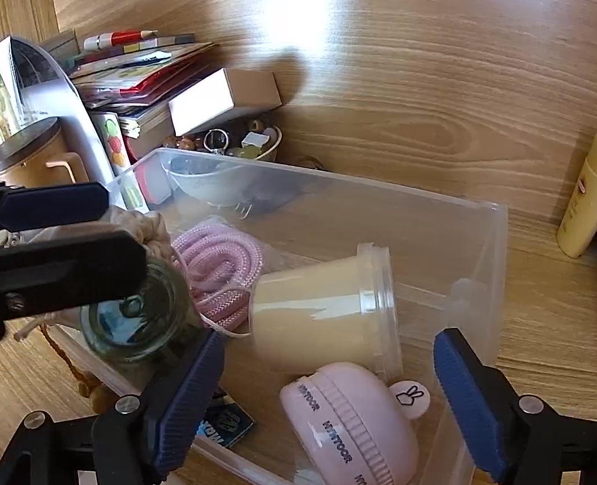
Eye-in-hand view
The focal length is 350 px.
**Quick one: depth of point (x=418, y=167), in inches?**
It's roughly 11.6 inches from the lens.

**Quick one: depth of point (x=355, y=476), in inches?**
It's roughly 3.7 inches from the lens.

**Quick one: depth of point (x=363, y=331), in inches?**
It's roughly 5.1 inches from the lens.

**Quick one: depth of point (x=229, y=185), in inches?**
It's roughly 10.0 inches from the lens.

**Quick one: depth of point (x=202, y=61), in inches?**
It's roughly 11.7 inches from the lens.

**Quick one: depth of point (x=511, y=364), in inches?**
It's roughly 6.8 inches from the lens.

